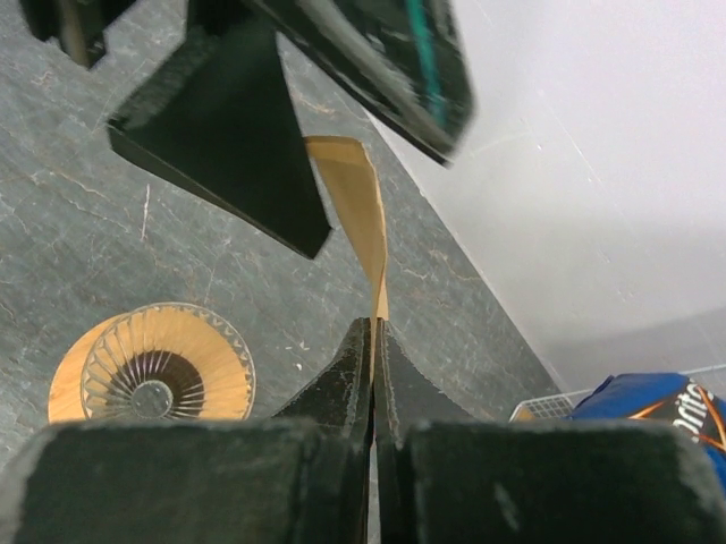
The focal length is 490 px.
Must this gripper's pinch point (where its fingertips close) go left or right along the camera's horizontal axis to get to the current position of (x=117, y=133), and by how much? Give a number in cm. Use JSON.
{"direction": "left", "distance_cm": 7.8}

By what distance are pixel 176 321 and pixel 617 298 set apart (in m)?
0.573

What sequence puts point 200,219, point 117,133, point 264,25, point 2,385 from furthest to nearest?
point 200,219, point 2,385, point 264,25, point 117,133

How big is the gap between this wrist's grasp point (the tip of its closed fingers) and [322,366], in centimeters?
42.8

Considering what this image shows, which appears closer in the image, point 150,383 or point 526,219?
point 150,383

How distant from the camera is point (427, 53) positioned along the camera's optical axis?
85 mm

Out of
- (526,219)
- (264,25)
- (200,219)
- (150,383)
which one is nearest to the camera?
(264,25)

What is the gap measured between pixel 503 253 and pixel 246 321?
0.405m

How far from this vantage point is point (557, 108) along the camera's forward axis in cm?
59.9

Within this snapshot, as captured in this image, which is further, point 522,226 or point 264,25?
point 522,226

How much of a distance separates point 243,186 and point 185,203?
1.384 ft

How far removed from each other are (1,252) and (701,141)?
0.702m

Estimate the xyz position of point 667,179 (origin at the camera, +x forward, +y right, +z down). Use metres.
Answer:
(0.555, 0.355, -0.108)

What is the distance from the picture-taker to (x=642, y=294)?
634 mm

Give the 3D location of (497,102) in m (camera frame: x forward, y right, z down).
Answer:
(0.642, 0.178, -0.225)

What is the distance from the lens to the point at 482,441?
0.033 metres

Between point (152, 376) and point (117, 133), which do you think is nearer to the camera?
point (117, 133)

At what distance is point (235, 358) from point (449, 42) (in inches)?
12.34

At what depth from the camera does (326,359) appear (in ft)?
1.870

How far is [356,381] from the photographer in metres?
0.096

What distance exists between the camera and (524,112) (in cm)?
62.7

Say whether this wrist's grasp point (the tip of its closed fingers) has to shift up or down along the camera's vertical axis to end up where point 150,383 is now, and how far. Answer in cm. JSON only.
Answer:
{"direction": "down", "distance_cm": 5.7}

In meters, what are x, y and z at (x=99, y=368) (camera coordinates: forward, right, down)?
(0.310, -0.165, 0.061)

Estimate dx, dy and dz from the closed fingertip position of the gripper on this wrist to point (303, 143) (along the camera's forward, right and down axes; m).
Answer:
(0.021, -0.024, -0.063)

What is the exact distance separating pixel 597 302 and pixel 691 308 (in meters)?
0.115

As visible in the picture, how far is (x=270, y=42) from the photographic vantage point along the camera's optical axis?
6.87 inches

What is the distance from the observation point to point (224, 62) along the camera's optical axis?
166mm
